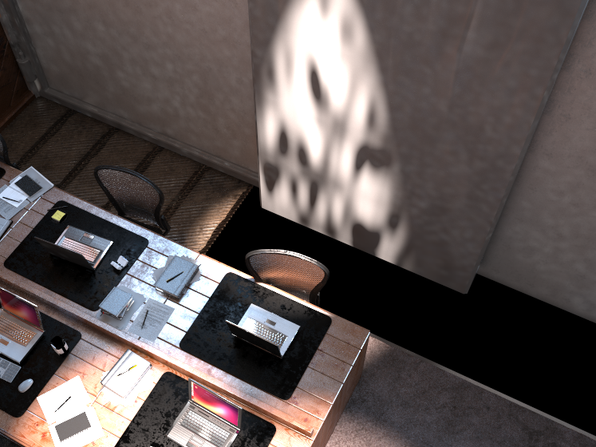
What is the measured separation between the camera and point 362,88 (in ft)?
15.0

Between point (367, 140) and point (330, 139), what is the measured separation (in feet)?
1.00

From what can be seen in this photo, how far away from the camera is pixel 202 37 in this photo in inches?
214

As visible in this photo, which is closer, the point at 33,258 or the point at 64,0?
the point at 33,258

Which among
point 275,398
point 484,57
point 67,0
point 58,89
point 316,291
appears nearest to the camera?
point 484,57

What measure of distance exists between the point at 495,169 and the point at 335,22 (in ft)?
4.46

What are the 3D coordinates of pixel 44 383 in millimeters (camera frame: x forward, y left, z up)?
(4568, 1663, -1048)

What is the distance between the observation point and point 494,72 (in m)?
3.99

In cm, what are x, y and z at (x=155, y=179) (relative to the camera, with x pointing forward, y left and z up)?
(654, 132, 40)

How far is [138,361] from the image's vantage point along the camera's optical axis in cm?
461

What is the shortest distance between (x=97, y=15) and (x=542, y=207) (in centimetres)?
381

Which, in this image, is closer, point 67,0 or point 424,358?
point 424,358

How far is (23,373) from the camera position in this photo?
4608mm

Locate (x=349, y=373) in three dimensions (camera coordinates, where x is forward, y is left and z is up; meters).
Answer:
(4.67, -0.34, -0.99)

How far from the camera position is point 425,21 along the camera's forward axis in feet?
13.0

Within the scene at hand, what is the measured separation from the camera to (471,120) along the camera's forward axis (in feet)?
14.2

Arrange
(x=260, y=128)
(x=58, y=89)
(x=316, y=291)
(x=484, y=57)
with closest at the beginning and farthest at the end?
(x=484, y=57), (x=316, y=291), (x=260, y=128), (x=58, y=89)

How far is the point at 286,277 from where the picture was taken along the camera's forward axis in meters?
5.00

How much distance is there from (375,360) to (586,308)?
1.74 m

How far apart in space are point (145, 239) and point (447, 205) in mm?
2213

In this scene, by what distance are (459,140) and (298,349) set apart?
1.72 m

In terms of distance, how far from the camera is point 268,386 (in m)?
4.57
